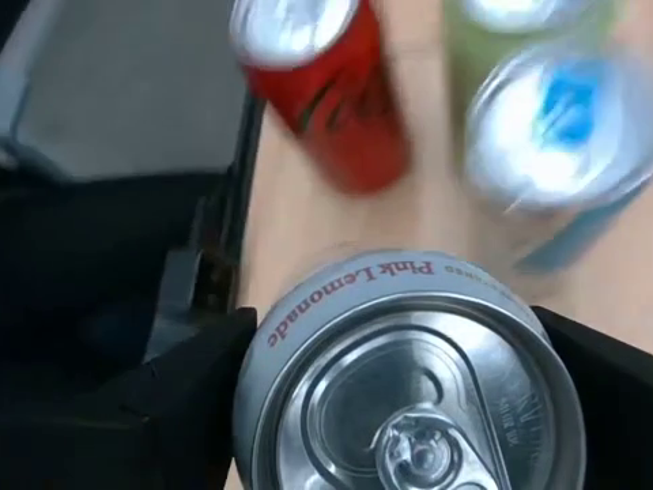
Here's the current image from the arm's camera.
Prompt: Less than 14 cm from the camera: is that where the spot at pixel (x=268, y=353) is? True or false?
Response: True

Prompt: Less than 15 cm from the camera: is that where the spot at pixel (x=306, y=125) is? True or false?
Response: False

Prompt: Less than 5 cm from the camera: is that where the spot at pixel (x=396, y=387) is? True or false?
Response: False

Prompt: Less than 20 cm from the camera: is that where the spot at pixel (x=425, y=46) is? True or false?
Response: False

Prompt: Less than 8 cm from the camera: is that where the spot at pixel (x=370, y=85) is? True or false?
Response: False

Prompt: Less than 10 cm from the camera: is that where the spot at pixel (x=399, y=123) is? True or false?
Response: False

